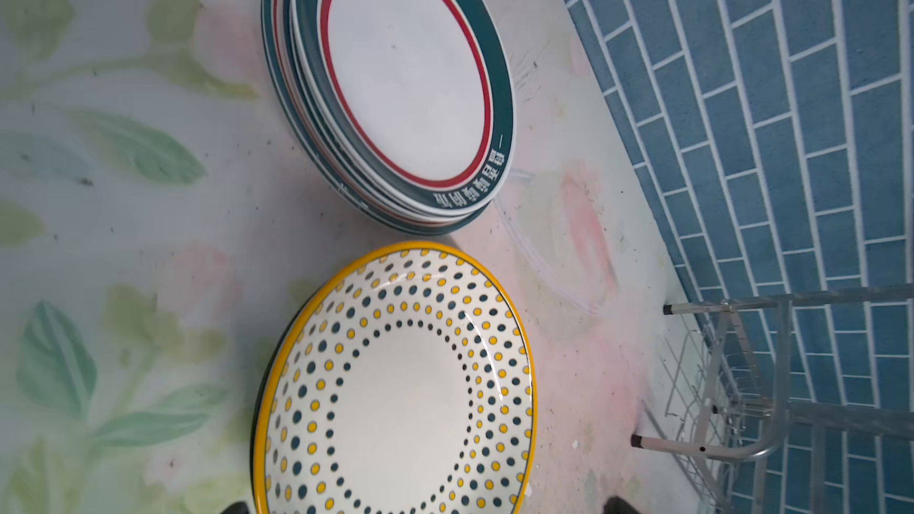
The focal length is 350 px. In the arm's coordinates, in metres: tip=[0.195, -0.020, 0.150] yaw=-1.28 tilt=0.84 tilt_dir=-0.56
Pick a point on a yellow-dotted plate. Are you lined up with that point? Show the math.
Yellow-dotted plate: at (397, 419)
Going straight down, the gripper lands at: (273, 412)
Gap right in the image ≈ 0.087 m
Gap up in the image ≈ -0.020 m
Image right, in the arm's axes = (cos(yaw), sin(yaw)) = (cos(-1.28), sin(-1.28)) = (0.287, -0.958)
Image up, in the arm's axes = (-sin(yaw), cos(yaw)) = (0.958, 0.287)
Move = gap right × image right + gap up × image up = 0.087 × (0.287, -0.958) + (-0.020) × (0.958, 0.287) = (0.006, -0.089) m
New position = tip + move = (0.195, -0.020) + (0.006, -0.089) = (0.201, -0.109) m
Length of the move = √(0.006² + (-0.089)²) = 0.089 m
Lined up (within 0.02 m)? 0.089 ≥ 0.02, so no
